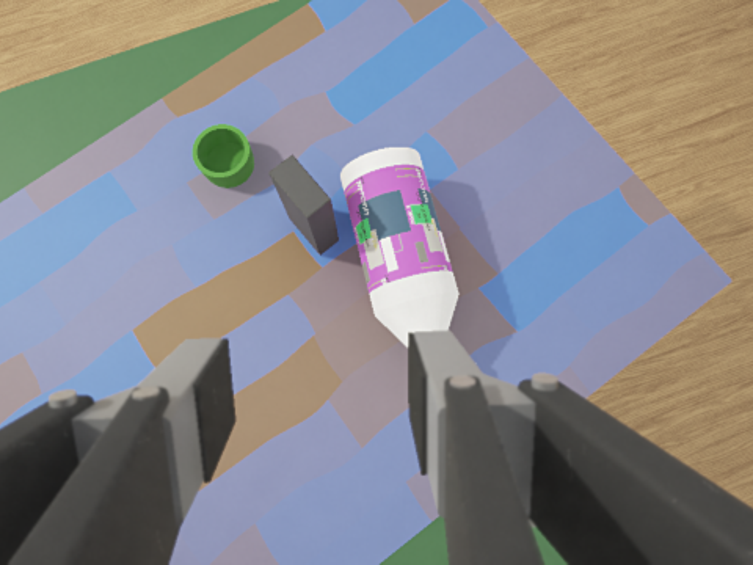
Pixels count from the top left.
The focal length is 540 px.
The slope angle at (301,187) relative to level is 0 degrees.
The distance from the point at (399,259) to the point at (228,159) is 0.199 meters.
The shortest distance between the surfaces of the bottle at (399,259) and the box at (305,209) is 0.013 meters.
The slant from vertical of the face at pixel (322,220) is 0 degrees.
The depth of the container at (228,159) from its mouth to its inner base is 0.025 meters.
